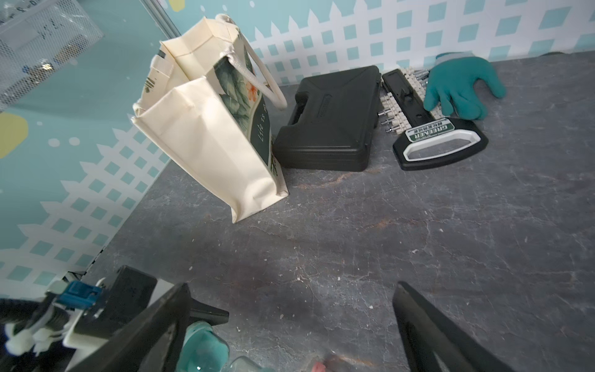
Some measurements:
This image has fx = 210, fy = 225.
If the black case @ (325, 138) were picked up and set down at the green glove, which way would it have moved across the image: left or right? Right
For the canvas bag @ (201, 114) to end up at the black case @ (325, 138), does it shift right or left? Right
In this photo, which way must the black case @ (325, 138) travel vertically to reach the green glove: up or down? Up
